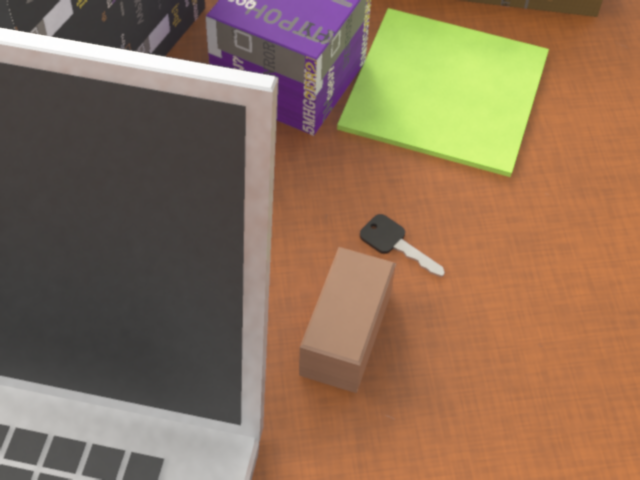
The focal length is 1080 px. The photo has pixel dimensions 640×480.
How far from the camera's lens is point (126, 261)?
1.443ft

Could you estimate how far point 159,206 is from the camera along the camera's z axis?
413mm

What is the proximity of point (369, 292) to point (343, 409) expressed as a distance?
0.060 m

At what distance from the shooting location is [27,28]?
52.2 cm

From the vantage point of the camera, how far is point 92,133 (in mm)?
392

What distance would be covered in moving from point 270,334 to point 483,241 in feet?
0.431

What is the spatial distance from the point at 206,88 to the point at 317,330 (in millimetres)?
189

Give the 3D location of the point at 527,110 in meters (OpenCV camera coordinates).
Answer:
(0.125, -0.078, 0.650)

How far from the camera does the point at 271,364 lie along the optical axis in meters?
0.550

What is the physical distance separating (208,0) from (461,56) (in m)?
0.168

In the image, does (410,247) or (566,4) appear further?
(566,4)

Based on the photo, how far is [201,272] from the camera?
43.5cm

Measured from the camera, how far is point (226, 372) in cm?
48.0

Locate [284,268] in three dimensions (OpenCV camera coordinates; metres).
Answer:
(-0.019, 0.015, 0.584)

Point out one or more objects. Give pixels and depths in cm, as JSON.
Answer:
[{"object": "key", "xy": [393, 239], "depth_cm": 59.4}, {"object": "tile", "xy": [445, 91], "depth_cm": 65.7}]

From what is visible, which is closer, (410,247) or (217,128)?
(217,128)

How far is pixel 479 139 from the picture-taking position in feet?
2.085

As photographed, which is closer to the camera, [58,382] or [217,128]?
[217,128]
